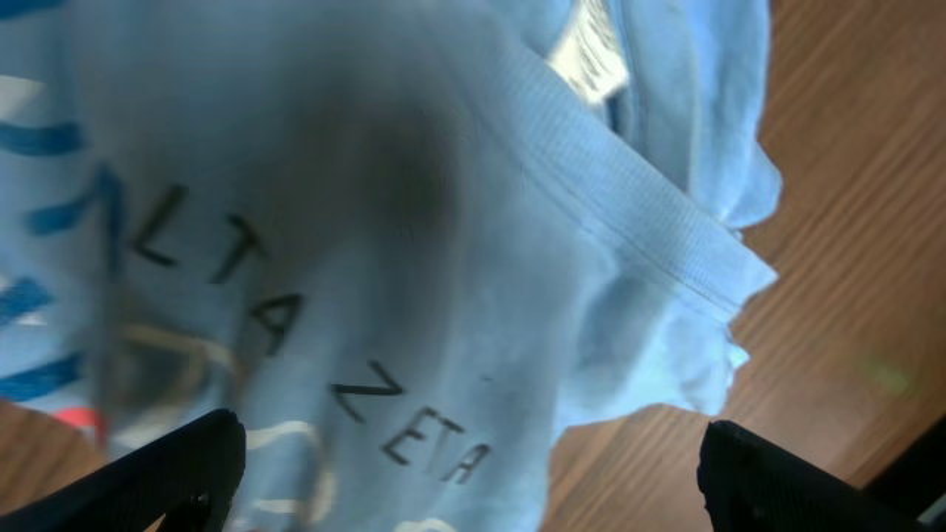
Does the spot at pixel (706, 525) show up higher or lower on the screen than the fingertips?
lower
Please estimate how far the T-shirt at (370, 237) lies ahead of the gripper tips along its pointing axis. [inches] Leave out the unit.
1.3
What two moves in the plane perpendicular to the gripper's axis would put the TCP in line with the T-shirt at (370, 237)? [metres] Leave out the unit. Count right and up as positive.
-0.023, 0.029
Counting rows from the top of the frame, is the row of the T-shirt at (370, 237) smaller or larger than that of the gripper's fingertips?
smaller
